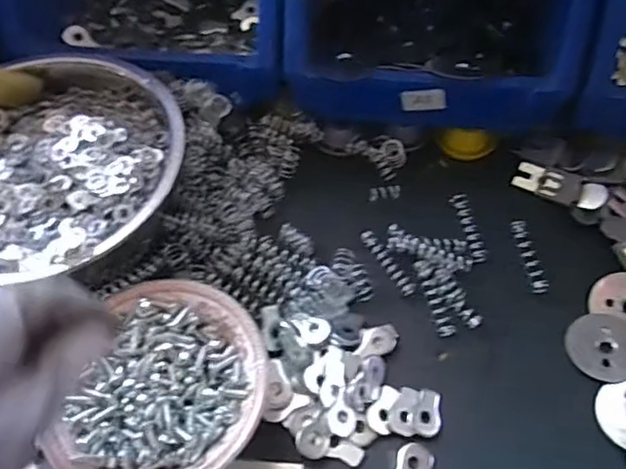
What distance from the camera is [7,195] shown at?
380 millimetres

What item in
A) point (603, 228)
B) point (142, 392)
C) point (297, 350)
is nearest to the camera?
point (142, 392)

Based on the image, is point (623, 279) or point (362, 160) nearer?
point (623, 279)

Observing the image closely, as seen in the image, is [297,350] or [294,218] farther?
[294,218]

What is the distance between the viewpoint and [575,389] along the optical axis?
1.169 ft

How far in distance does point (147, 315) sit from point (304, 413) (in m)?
0.110

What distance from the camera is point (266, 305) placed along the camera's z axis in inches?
15.13

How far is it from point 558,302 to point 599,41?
0.172m

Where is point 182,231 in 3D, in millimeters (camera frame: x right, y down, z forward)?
(-90, -2, 406)

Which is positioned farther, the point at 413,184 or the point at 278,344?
the point at 413,184

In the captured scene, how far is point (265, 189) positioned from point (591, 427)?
0.263 meters

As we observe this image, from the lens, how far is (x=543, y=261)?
1.312ft

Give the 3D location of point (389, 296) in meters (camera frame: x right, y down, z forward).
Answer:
(0.051, 0.041, 0.390)

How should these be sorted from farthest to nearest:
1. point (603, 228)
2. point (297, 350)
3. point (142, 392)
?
point (603, 228) → point (297, 350) → point (142, 392)

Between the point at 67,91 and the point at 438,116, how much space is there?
271 millimetres

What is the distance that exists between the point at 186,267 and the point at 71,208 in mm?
81

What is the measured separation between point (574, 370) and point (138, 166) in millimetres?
304

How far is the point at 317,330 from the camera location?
372mm

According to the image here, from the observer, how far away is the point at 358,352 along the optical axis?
370mm

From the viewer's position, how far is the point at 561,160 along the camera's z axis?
43.1 centimetres

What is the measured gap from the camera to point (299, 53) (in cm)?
40.4

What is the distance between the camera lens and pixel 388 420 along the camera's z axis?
34.7cm

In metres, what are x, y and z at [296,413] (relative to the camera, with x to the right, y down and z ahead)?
(-0.010, 0.107, 0.351)
